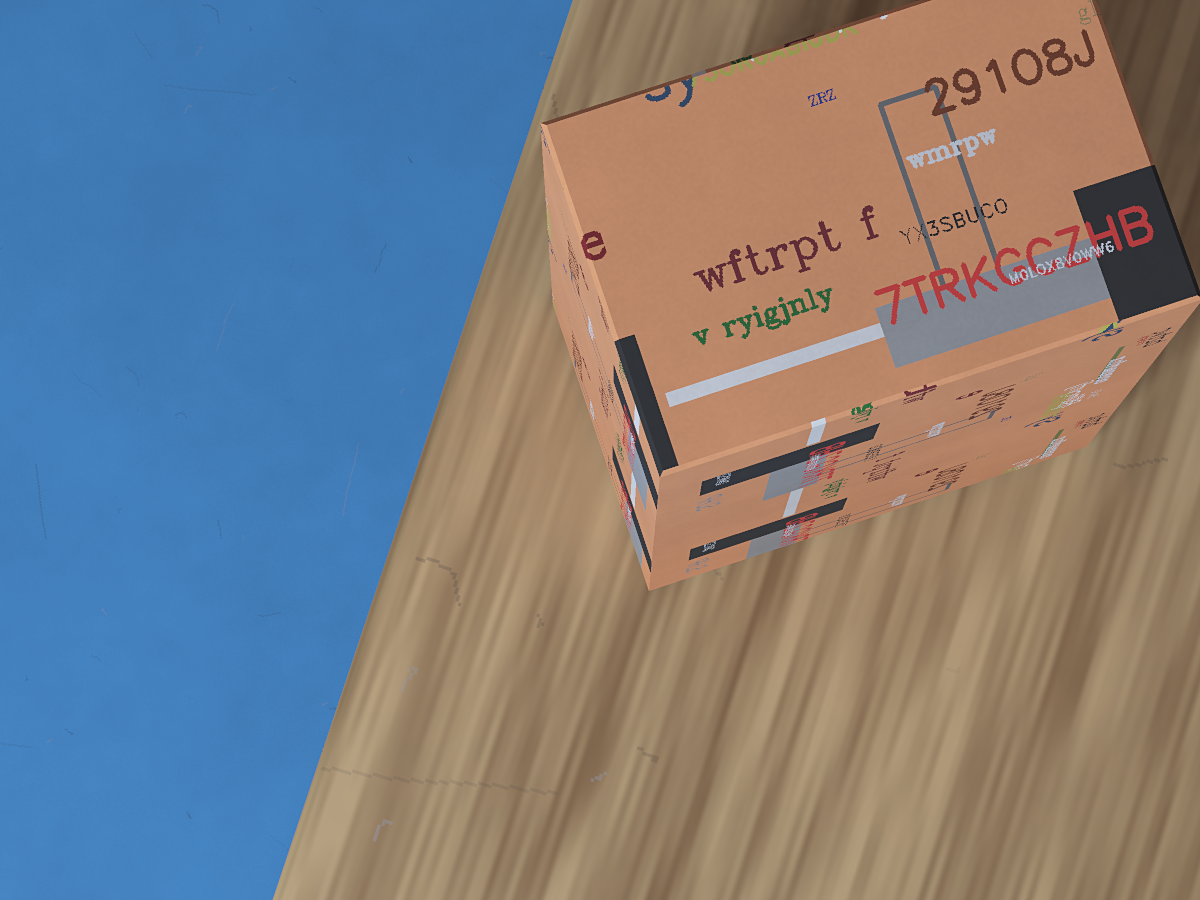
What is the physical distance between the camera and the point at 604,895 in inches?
32.45

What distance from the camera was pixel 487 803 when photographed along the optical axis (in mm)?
827

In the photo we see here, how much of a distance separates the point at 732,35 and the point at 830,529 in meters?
0.104

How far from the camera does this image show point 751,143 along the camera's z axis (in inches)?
26.63

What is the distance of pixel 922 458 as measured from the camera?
76.3 centimetres

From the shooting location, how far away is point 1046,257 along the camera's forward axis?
0.674 meters

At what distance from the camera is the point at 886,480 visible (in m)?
0.779

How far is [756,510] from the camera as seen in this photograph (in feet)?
2.485

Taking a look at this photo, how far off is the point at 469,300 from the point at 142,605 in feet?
0.576

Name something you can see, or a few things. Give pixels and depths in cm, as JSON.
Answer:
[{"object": "box", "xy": [858, 271], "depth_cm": 67.3}]

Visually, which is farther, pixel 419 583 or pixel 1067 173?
pixel 419 583

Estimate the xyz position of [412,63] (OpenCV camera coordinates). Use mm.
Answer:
(-75, -154, 1657)

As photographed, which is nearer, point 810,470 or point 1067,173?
point 1067,173

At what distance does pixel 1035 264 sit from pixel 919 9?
4.6cm

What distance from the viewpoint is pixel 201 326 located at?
1642mm

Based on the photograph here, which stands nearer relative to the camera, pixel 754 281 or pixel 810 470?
pixel 754 281

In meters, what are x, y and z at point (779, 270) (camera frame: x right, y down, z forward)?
(0.029, -0.029, 0.673)

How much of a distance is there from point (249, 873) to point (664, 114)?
3.183ft
